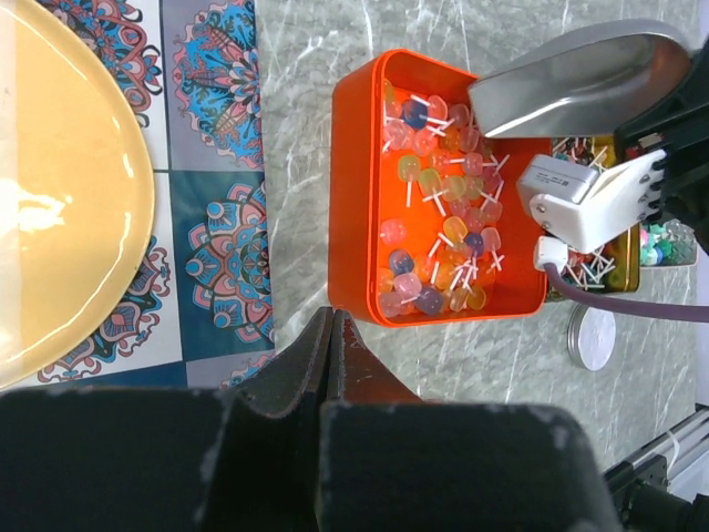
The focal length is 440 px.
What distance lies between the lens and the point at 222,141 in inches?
10.72

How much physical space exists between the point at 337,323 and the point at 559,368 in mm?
450

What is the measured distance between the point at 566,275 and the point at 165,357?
0.401 meters

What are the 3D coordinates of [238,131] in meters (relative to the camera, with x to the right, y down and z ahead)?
(-0.073, -0.087, 0.275)

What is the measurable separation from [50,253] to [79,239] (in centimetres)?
1.5

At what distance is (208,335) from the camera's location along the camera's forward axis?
0.275m

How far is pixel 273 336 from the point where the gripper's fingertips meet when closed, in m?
0.154

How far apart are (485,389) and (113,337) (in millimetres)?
331

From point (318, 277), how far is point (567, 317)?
1.081ft

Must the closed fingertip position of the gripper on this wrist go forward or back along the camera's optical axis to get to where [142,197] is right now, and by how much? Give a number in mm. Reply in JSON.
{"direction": "forward", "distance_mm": 95}

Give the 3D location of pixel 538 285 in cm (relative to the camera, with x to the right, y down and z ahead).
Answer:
(16.3, 1.4, 37.8)

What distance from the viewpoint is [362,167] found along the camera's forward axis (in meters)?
0.285

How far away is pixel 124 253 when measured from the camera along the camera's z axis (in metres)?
0.241

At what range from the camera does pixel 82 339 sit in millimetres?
229

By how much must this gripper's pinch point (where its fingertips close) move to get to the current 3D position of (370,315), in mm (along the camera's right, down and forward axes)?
(17, 13, 135)

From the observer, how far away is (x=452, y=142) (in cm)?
37.1

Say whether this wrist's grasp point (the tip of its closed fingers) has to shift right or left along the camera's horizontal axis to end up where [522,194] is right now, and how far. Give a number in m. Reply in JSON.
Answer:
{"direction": "right", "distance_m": 0.111}

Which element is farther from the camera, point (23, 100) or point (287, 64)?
point (287, 64)

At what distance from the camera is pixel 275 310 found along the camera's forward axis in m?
0.302

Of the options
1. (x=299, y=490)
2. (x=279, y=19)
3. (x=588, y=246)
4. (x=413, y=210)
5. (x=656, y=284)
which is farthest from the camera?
(x=656, y=284)

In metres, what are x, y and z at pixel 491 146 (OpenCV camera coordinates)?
(0.126, -0.111, 0.395)

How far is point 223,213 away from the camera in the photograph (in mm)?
274

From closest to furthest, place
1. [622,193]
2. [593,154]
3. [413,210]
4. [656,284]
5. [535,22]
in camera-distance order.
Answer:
[622,193]
[413,210]
[535,22]
[593,154]
[656,284]

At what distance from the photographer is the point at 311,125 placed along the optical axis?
31.1 cm

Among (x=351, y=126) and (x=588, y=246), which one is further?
(x=351, y=126)

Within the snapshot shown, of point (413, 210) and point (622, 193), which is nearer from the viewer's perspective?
point (622, 193)

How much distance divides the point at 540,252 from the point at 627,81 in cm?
15.2
